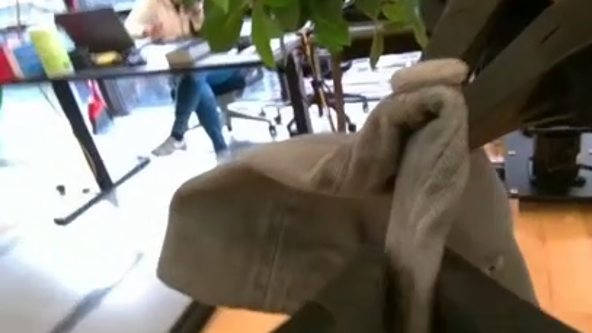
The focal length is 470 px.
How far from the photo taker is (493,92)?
120mm

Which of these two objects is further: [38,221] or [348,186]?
[38,221]

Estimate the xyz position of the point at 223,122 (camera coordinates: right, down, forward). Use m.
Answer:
(-0.407, -0.249, 2.809)

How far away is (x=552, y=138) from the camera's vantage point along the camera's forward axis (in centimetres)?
51.9

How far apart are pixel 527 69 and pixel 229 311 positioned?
1.376 ft

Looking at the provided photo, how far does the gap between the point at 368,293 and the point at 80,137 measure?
2804 millimetres

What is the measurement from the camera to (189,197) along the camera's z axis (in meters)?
0.137

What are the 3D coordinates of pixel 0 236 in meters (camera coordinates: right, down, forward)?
(-1.472, 0.356, 2.569)

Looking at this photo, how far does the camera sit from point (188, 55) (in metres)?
1.902

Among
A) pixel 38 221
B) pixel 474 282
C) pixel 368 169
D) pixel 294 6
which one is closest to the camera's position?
pixel 474 282

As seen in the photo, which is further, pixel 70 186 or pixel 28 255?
pixel 70 186

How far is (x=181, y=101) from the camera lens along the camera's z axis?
8.601 feet

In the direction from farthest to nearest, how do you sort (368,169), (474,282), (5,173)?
1. (5,173)
2. (368,169)
3. (474,282)

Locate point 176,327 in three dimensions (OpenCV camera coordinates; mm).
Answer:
(-111, 153, 458)

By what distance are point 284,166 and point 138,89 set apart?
3725 millimetres

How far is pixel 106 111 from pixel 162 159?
963mm

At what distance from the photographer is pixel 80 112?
8.545 ft

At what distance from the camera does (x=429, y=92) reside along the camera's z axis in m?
0.095

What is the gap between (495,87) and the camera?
0.120 m

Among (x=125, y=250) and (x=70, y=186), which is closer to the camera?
(x=125, y=250)

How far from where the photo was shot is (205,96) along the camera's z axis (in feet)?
8.692

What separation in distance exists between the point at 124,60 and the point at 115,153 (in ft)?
3.810

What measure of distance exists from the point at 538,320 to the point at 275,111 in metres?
3.199
